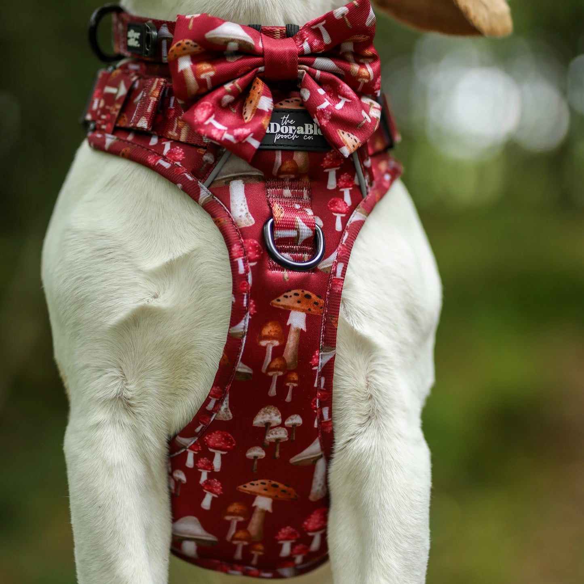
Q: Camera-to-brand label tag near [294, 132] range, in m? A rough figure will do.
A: 0.58
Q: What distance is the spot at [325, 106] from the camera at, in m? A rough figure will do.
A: 0.57
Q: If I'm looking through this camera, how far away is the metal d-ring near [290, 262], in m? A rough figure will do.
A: 0.55
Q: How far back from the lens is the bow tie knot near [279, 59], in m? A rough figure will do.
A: 0.56
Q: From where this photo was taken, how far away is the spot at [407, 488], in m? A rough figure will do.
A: 0.59
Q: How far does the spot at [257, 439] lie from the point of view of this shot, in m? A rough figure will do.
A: 0.58
